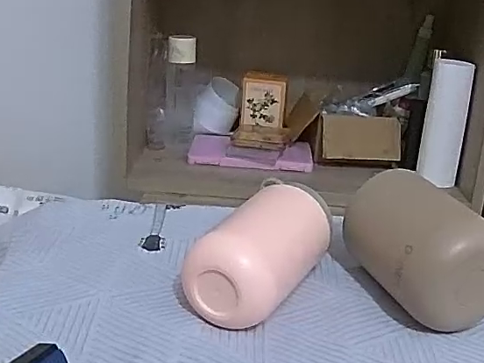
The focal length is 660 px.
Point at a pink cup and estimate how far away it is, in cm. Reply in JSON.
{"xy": [255, 258], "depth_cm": 36.5}
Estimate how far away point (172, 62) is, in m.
0.914
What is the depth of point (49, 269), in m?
0.419
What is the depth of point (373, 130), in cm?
92.7
